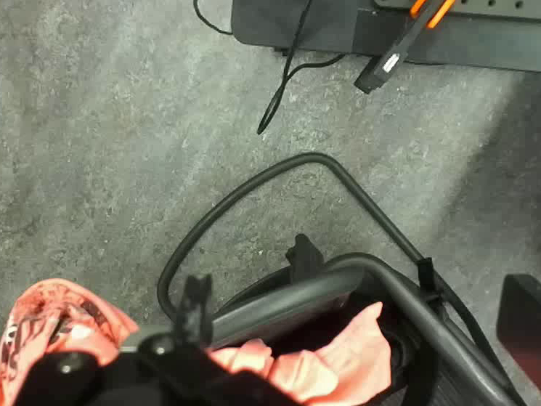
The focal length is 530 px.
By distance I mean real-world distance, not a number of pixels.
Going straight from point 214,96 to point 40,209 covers 22.8 in.
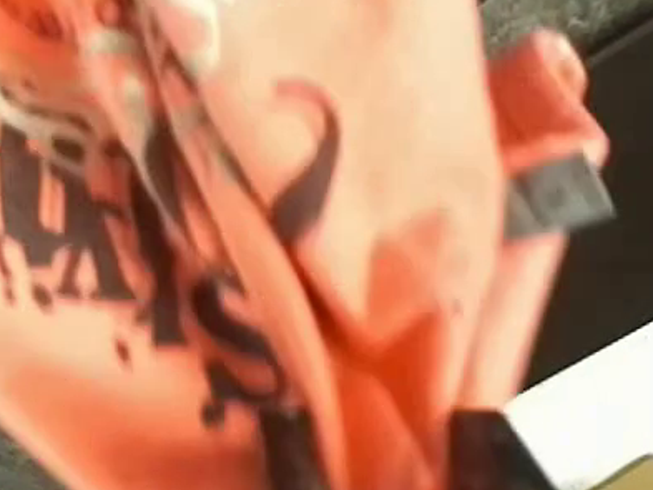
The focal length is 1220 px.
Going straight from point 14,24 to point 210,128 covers 1.4 in.
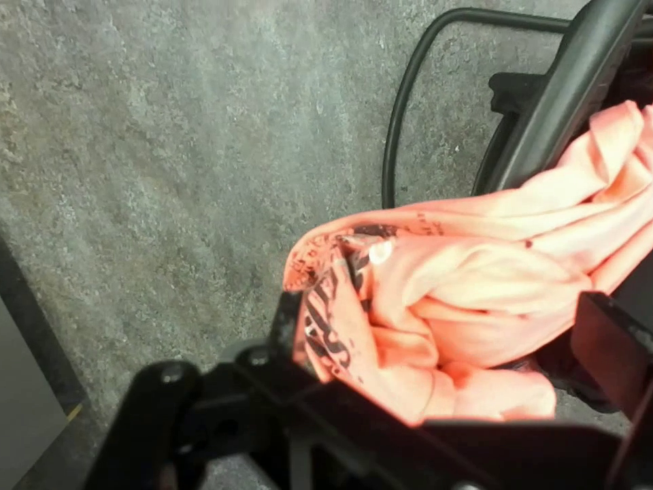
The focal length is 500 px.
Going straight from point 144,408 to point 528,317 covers 7.8 in.
